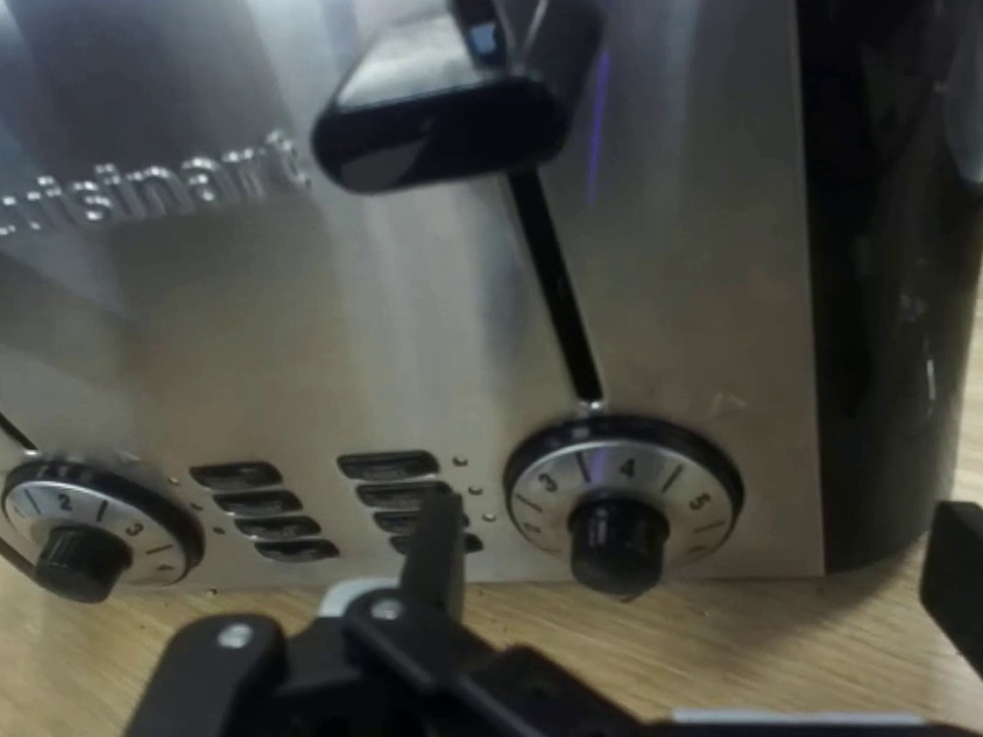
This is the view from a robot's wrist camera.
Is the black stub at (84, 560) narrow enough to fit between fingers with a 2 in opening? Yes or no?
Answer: Yes
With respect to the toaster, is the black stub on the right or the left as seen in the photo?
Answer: Left
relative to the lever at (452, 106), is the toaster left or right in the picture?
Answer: Left
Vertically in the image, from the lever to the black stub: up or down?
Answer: Down
